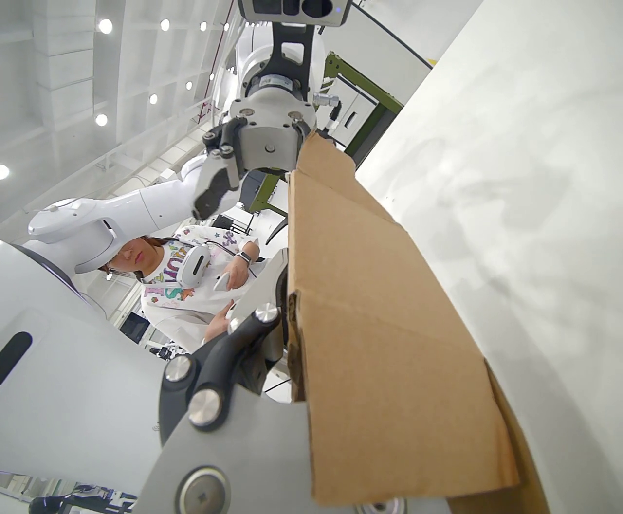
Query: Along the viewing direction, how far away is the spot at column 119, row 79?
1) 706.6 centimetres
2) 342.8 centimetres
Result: 2
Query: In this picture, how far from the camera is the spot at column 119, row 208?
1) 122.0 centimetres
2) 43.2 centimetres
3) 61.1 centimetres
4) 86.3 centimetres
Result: 2
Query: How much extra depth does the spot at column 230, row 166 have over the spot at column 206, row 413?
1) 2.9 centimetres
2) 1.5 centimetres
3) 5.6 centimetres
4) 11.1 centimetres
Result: 4
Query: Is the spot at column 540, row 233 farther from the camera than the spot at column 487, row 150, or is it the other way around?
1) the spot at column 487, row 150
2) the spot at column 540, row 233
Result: 1
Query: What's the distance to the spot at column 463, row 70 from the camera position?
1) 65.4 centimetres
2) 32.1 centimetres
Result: 2
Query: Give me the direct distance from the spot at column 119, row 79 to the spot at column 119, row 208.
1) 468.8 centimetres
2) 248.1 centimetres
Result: 1
